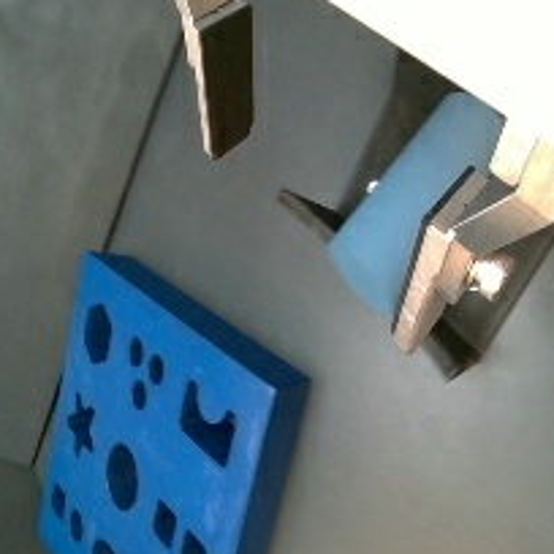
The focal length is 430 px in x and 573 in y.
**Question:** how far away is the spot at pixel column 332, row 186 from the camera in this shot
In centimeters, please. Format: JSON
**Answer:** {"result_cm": 31.1}

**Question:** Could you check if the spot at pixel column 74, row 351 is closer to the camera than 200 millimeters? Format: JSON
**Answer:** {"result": false}

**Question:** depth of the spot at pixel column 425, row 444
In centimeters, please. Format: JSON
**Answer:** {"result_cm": 26.7}

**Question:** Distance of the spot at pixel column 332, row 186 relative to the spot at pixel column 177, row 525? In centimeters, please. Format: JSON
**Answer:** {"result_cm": 22.4}

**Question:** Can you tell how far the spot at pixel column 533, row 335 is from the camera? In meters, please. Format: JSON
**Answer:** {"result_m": 0.236}

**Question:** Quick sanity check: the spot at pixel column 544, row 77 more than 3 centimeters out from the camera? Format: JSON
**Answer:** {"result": true}

